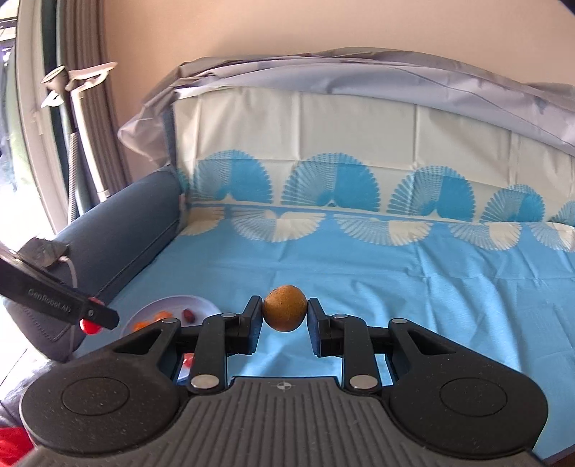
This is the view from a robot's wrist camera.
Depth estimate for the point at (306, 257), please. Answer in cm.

58.3

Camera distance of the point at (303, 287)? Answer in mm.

504

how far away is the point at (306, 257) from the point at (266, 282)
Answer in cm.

10.7

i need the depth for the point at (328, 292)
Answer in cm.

48.4

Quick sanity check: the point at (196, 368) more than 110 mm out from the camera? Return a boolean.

false

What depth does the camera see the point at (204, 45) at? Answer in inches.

28.3

